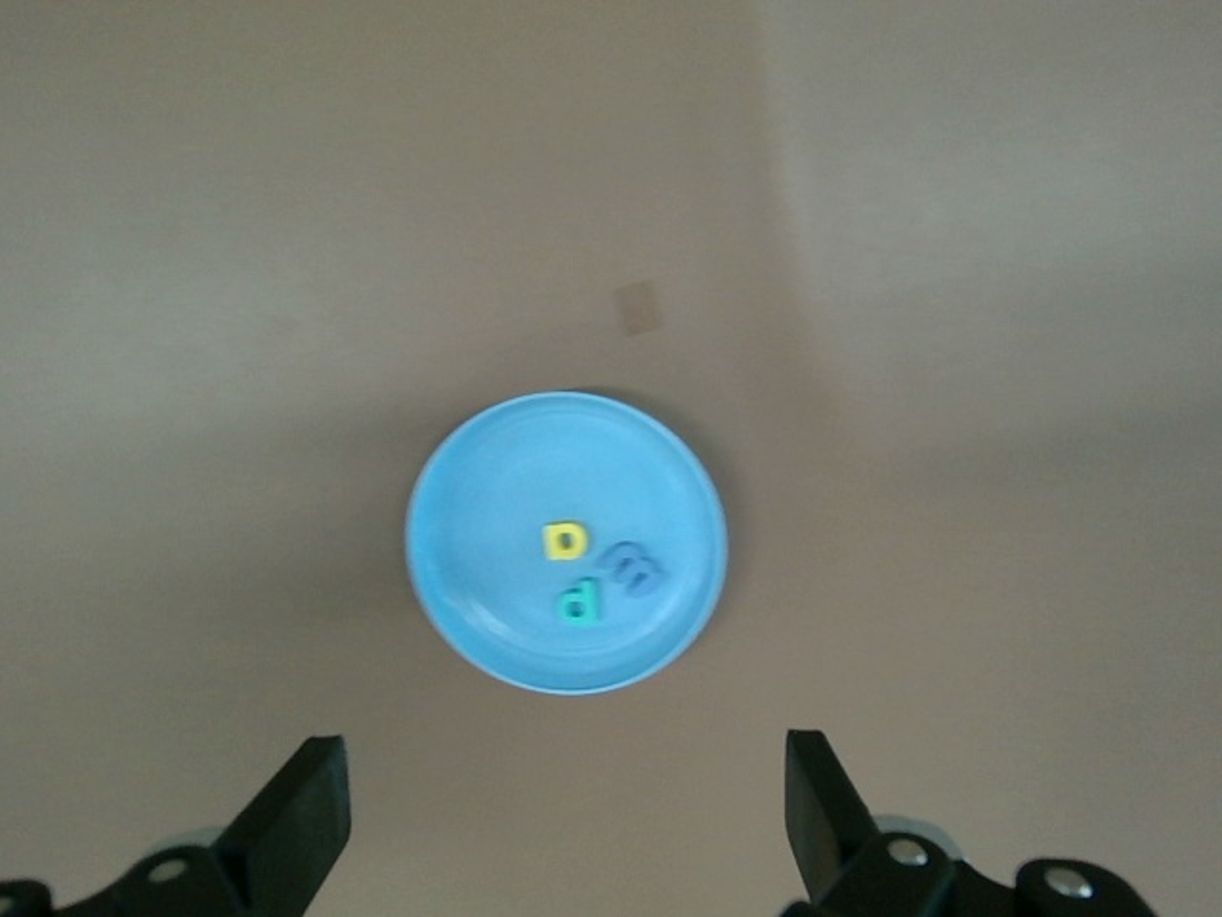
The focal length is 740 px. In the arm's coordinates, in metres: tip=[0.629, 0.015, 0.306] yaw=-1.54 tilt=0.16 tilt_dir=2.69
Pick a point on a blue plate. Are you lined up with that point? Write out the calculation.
Blue plate: at (487, 543)
Going straight down, the gripper lands at: (637, 453)
Gap right in the image ≈ -0.098 m
Gap up in the image ≈ -0.059 m
Image right, in the arm's axes = (cos(yaw), sin(yaw)) = (cos(-1.54), sin(-1.54)) = (0.031, -1.000)
Image up, in the arm's axes = (-sin(yaw), cos(yaw)) = (1.000, 0.031)
Move = gap right · image right + gap up · image up = -0.098 · (0.031, -1.000) + (-0.059) · (1.000, 0.031) = (-0.062, 0.096) m
New position = tip + move = (0.629, 0.015) + (-0.062, 0.096) = (0.567, 0.111) m
Distance to move = √((-0.062)² + 0.096²) = 0.114 m
Lined up (within 0.02 m)? 0.114 ≥ 0.02, so no
